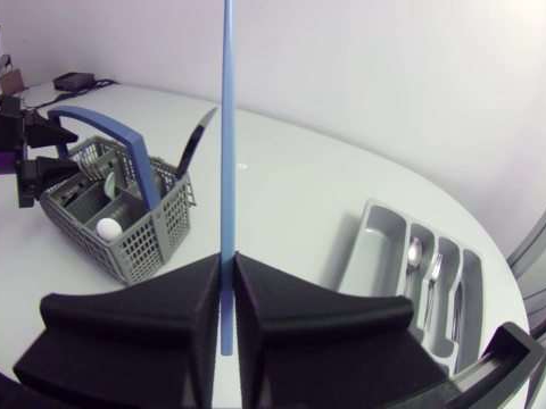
In this image, which is closer: the point at (357,367) or the point at (369,108)?
Answer: point at (357,367)
In this image, which is closer: the point at (271,9) or the point at (405,230)?
Answer: point at (405,230)
In this image, which is closer: the point at (333,50) or the point at (139,61)?
Answer: point at (333,50)
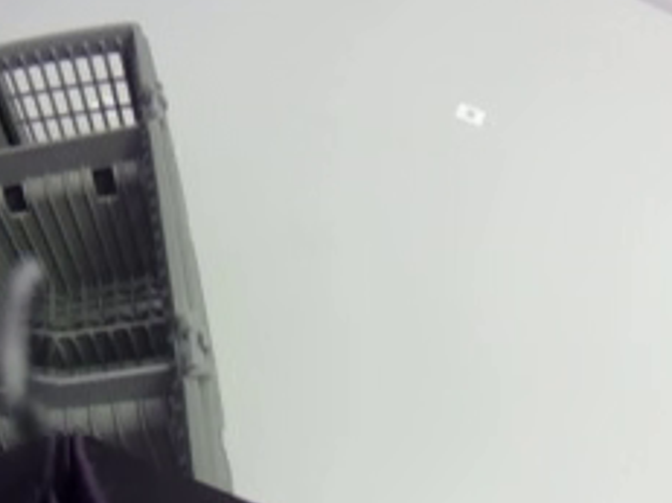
In this image, which is closer: the point at (269,286) or the point at (621,82)?
Answer: point at (269,286)
In this image, which is closer: the point at (176,132) or the point at (266,484)?
Answer: point at (266,484)
In this image, which is closer: the point at (542,196) or the point at (301,425)?
Answer: point at (301,425)
